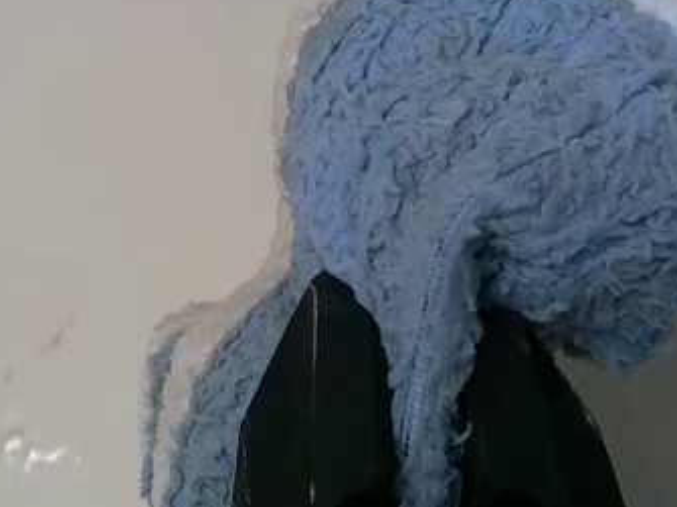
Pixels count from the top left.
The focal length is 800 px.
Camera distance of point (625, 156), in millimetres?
104 millimetres.
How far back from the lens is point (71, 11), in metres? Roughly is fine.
0.28 metres.
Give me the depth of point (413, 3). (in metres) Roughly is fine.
0.11 metres.
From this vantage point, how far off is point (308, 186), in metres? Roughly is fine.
0.12 metres.
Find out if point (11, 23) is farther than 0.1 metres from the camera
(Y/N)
Y.
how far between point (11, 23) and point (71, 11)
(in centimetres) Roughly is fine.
2 centimetres.
